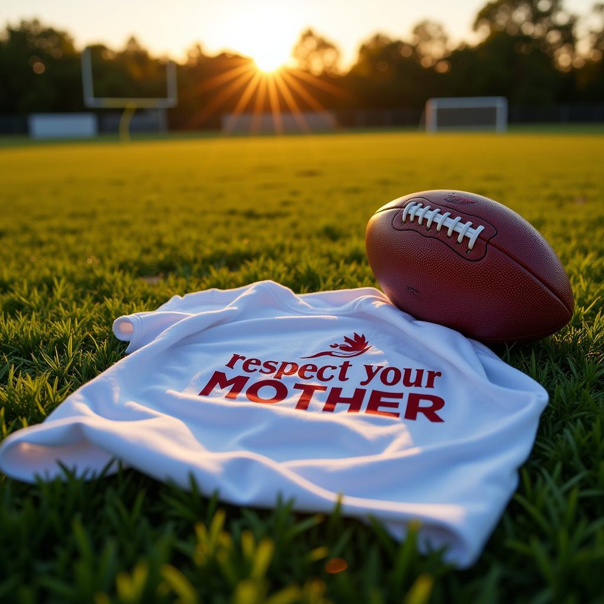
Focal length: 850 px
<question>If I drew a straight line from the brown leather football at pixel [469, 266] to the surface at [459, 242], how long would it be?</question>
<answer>Taking depth into account, the brown leather football at pixel [469, 266] and the surface at [459, 242] are 3.4 centimetres apart.</answer>
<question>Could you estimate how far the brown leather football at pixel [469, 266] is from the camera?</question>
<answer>The estimated depth of the brown leather football at pixel [469, 266] from the camera is 110.6 centimetres.</answer>
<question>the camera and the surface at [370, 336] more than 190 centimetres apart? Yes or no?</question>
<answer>No.</answer>
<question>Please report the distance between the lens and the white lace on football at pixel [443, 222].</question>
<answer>In this image, the depth of the white lace on football at pixel [443, 222] is roughly 111.4 centimetres.</answer>
